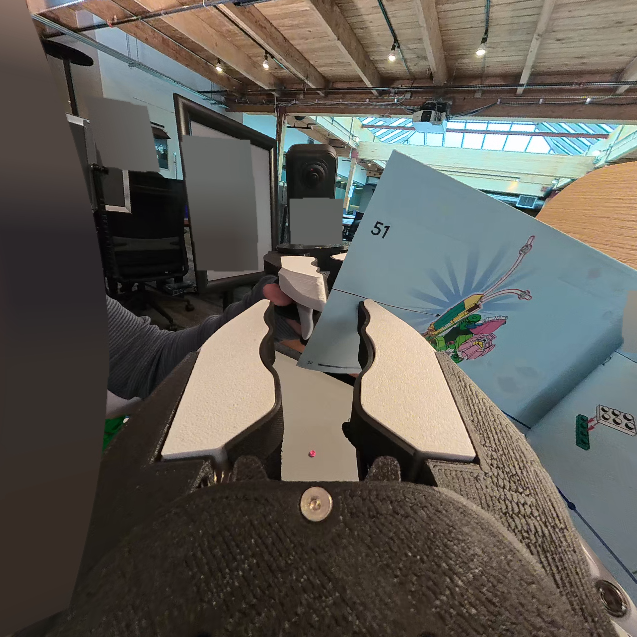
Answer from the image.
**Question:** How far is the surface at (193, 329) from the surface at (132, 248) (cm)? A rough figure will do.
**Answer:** Roughly 169 centimetres.

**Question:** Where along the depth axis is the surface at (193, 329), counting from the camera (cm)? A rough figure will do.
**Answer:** Roughly 35 centimetres.

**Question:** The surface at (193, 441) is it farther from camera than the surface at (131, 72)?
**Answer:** No.

